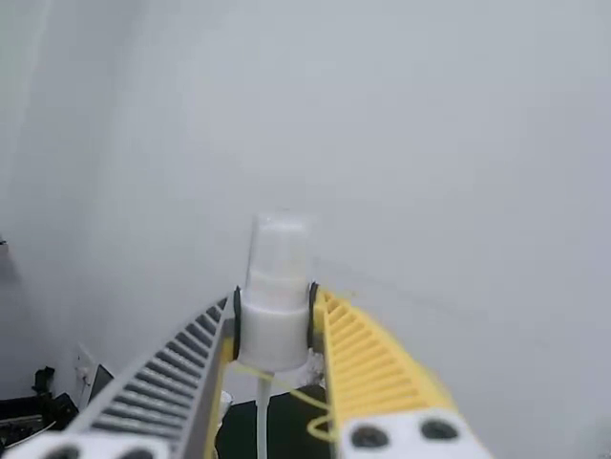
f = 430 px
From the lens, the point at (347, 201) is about 49.4 centimetres away.
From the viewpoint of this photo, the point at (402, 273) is 45.3 centimetres away.
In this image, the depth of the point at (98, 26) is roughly 77.5 centimetres.
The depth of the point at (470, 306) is 41.3 centimetres.
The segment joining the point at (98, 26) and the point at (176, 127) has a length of 29.0 centimetres.
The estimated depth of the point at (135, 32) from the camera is 72.9 centimetres.
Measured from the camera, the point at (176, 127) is 65.9 centimetres away.
